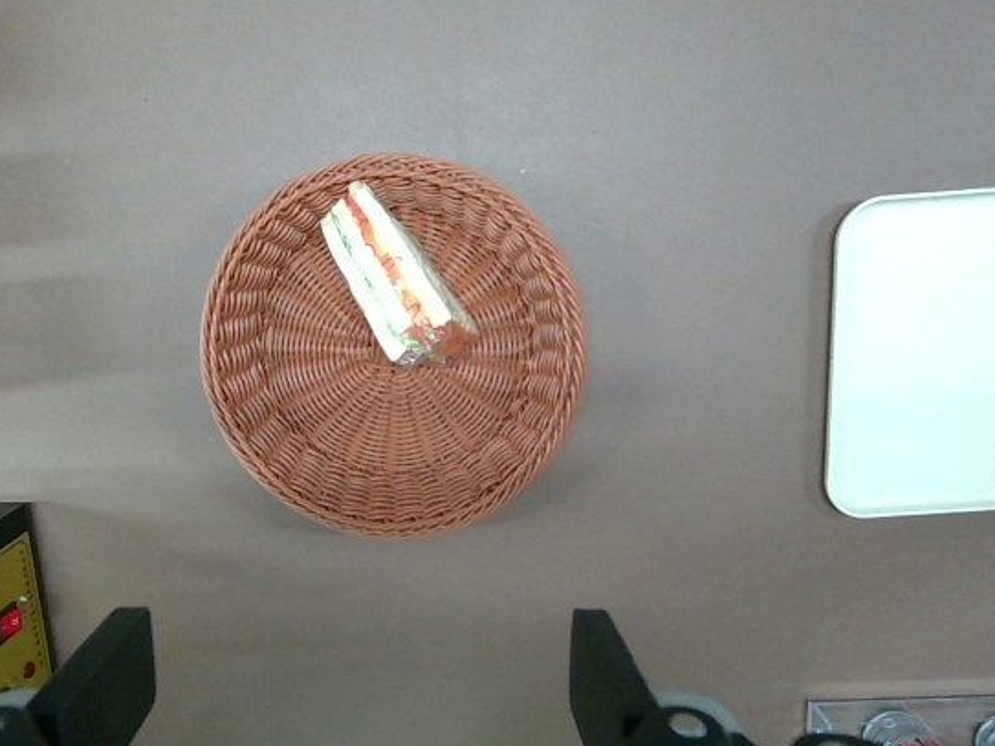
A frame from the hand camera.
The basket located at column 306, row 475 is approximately 29 cm in width.
